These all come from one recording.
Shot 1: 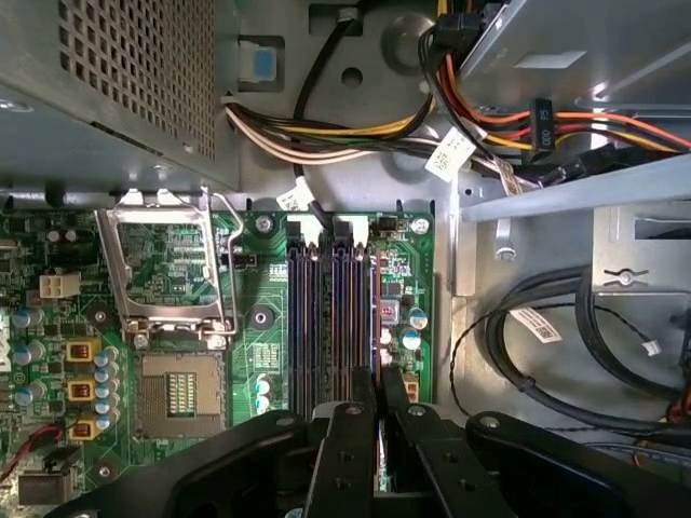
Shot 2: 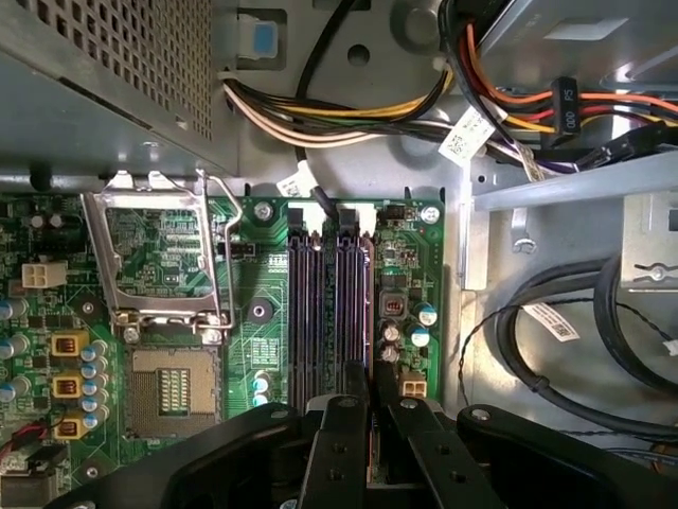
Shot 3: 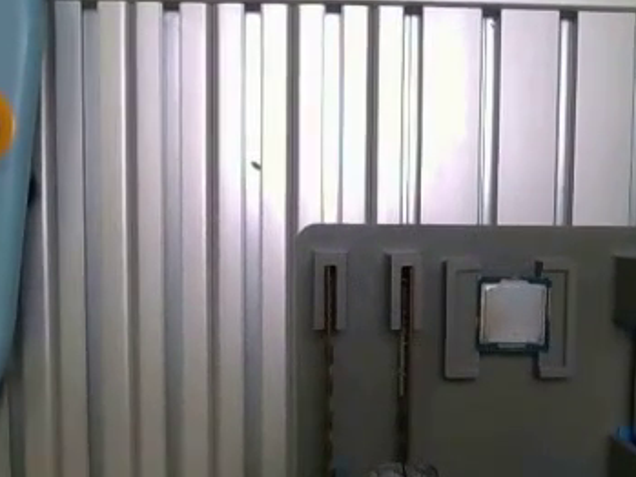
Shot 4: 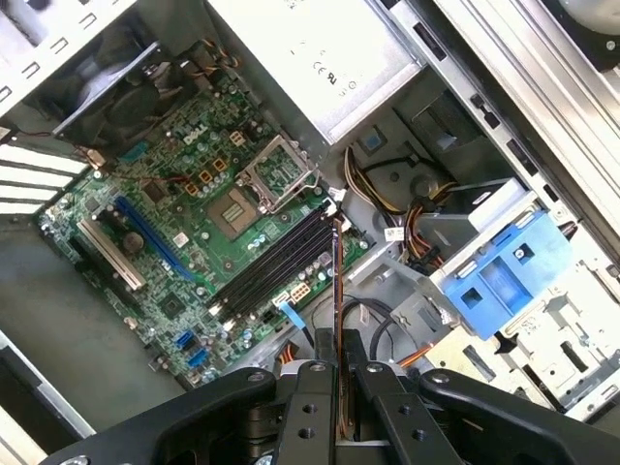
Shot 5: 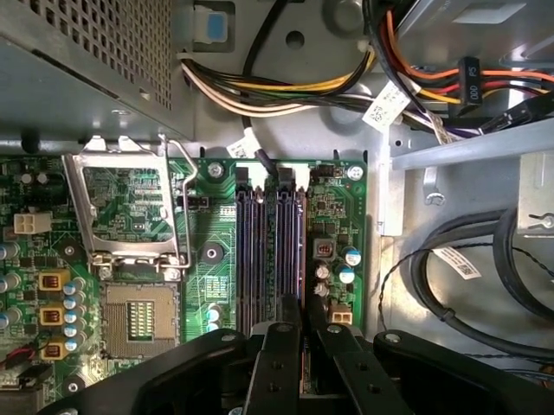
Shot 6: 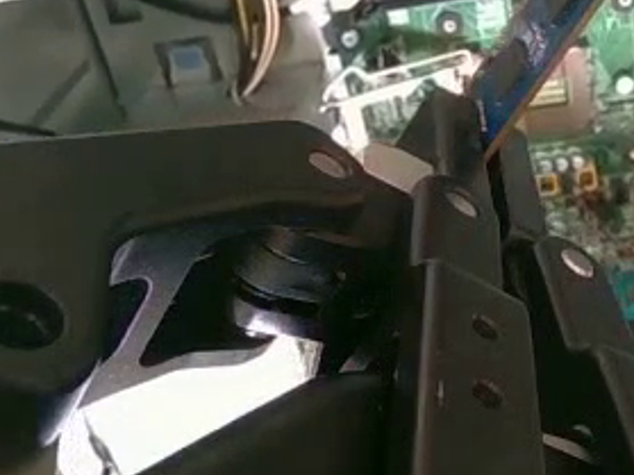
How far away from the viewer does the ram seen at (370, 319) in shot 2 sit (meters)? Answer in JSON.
{"result_m": 0.169}
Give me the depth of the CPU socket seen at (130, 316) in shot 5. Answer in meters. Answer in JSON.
{"result_m": 0.180}
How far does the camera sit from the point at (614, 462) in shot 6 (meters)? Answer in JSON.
{"result_m": 0.084}
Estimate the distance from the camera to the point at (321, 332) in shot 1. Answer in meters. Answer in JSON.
{"result_m": 0.194}
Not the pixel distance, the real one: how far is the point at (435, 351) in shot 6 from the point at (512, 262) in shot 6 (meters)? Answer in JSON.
{"result_m": 0.038}
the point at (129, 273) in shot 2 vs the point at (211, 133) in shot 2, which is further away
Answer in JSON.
{"result": "point at (129, 273) in shot 2"}
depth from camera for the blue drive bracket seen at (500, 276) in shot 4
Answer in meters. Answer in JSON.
{"result_m": 0.246}
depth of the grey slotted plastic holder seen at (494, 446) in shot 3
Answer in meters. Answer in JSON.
{"result_m": 0.355}
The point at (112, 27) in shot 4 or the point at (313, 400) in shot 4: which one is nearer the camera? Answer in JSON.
{"result": "point at (313, 400) in shot 4"}
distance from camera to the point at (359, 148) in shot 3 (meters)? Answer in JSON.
{"result_m": 0.363}
